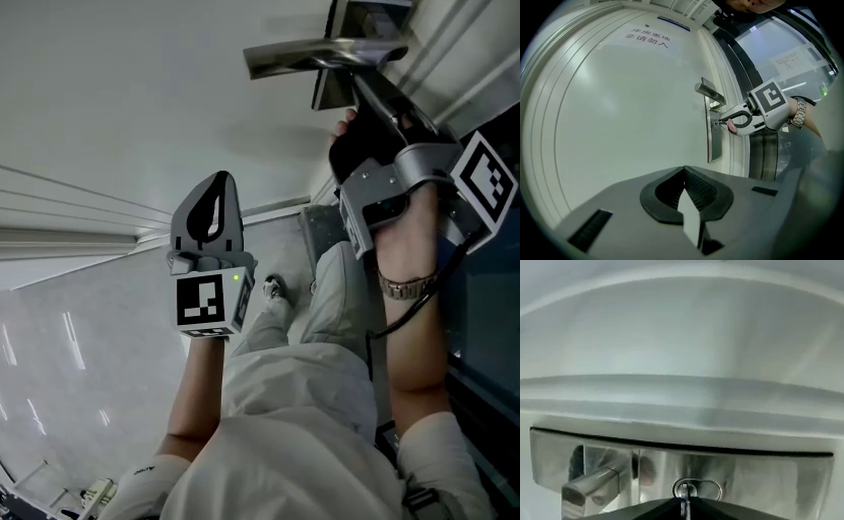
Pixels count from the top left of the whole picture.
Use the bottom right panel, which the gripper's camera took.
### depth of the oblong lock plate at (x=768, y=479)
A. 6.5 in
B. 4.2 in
B

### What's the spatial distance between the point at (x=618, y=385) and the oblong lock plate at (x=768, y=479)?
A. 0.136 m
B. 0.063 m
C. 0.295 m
A

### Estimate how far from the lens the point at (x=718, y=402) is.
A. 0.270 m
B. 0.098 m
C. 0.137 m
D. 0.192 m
B

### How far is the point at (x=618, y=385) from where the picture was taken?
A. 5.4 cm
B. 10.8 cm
B

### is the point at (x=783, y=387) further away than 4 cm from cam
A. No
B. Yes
B

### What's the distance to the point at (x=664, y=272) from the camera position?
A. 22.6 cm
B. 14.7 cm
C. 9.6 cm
C

